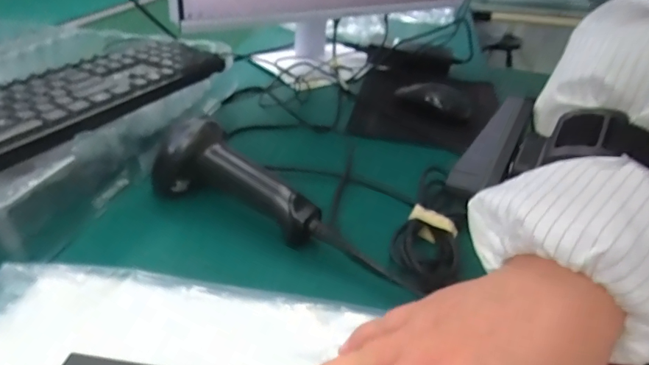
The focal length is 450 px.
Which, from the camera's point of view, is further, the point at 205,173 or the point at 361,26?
the point at 361,26

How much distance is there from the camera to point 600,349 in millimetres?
176

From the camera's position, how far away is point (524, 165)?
24.9 cm

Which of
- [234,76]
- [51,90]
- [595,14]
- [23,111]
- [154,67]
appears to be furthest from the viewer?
[234,76]

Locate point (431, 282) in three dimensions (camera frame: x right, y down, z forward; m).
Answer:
(0.082, 0.077, 0.343)

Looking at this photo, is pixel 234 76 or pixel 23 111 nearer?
pixel 23 111

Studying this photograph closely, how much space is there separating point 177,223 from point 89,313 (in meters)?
0.165

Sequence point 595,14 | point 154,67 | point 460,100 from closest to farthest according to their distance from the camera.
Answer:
point 595,14, point 154,67, point 460,100

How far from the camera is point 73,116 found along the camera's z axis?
1.279 feet

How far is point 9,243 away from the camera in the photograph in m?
0.326

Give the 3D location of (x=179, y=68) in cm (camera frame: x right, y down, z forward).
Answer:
(-16.0, -12.6, 49.6)

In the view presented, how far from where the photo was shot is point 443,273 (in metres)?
0.346

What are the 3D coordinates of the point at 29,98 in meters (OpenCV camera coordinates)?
(-0.266, -0.075, 0.403)

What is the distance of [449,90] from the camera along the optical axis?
59.1 centimetres

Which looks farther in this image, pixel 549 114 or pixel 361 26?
pixel 361 26

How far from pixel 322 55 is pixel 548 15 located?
0.679 metres

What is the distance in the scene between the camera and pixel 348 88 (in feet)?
2.226

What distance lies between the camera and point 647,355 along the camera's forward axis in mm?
188

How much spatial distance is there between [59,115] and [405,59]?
0.534 meters

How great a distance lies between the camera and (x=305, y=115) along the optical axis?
2.072ft

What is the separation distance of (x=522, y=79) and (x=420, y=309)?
2.374 ft

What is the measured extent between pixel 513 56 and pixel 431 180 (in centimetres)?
179.7

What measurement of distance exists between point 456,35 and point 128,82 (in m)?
0.547
